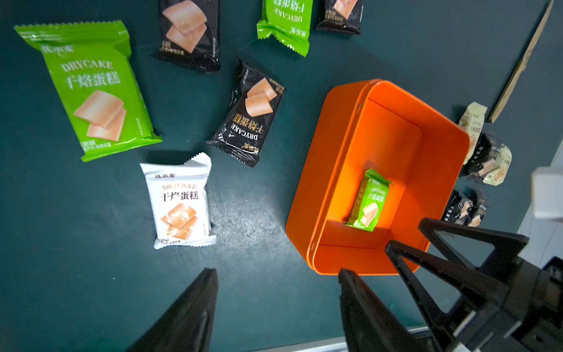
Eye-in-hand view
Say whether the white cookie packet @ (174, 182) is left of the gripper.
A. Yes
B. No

A

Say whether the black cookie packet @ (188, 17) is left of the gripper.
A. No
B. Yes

B

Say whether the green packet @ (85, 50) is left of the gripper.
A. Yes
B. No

A

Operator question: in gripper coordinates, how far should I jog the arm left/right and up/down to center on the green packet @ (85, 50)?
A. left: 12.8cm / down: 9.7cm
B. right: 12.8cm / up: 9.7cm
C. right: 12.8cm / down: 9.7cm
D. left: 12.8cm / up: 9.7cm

D

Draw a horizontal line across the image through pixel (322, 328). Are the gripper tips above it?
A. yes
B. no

A

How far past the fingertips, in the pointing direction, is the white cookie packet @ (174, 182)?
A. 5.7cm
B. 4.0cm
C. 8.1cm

C

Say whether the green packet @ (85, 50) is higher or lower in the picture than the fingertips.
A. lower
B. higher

B

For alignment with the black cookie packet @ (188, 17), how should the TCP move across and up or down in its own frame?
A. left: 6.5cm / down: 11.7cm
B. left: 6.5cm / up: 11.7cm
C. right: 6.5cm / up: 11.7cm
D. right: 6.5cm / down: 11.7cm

B

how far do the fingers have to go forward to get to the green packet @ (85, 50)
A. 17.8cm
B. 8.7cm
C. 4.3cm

B

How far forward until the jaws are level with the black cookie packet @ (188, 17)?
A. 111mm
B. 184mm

A

